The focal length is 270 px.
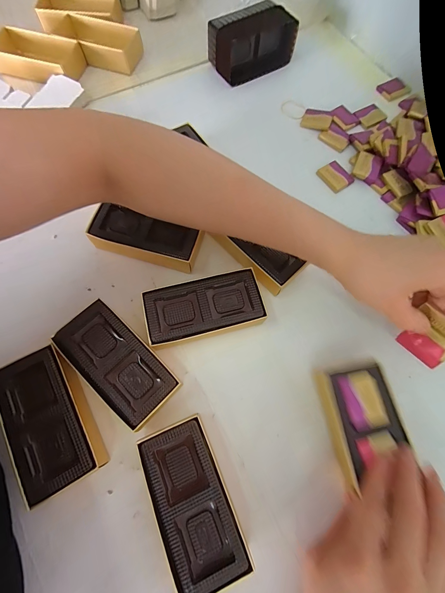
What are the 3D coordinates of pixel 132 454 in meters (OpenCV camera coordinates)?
(-0.081, 0.142, 0.247)

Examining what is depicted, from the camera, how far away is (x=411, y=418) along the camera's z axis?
0.853ft

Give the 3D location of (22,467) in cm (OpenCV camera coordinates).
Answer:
(-15.7, 13.4, 21.5)

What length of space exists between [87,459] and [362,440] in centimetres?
22.9

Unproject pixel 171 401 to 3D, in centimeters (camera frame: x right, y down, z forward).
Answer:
(-4.9, 10.1, 26.3)

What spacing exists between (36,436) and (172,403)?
111mm

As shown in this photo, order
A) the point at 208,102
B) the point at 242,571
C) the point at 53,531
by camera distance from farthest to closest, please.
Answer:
the point at 208,102 → the point at 53,531 → the point at 242,571

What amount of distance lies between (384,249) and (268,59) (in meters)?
0.38

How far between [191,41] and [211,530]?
24.70 inches

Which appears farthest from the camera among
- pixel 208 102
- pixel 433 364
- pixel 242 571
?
pixel 208 102

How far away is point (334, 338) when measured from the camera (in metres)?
0.28

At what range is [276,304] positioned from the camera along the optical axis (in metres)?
0.30

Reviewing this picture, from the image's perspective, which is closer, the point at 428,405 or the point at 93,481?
the point at 93,481

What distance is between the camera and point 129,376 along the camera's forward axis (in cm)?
24.5

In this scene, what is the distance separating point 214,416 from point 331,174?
322mm

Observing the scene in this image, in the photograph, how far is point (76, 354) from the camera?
0.811 ft

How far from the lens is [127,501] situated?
0.23m

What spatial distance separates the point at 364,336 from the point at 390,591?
18.1cm

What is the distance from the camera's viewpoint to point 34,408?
0.23 meters

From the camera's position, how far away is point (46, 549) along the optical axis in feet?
0.72

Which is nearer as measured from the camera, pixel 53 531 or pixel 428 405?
pixel 53 531

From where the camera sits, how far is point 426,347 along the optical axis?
0.26 metres

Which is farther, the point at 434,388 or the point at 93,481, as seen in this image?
the point at 434,388
